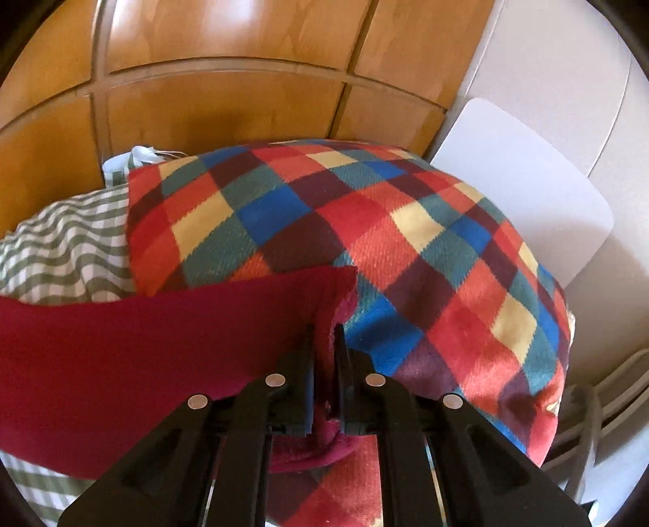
Which is further off, the sleeve cuff seen at column 324, row 300 or the white panel seen at column 518, row 178?
Answer:
the white panel
How much farther than the spot at column 440, row 423 is the multicoloured checked pillow seen at column 365, row 235 from the camera?
Answer:
4.0 inches
How far is the spot at column 448, row 231 from me, looking through this camera?
Answer:
7.2 inches
Quick sanity check: the spot at column 322, row 454 more than 5.8 inches out from the camera? Yes or no?
Answer:
no
camera to the spot at column 252, row 462 distance pls
Answer:
1.8 inches
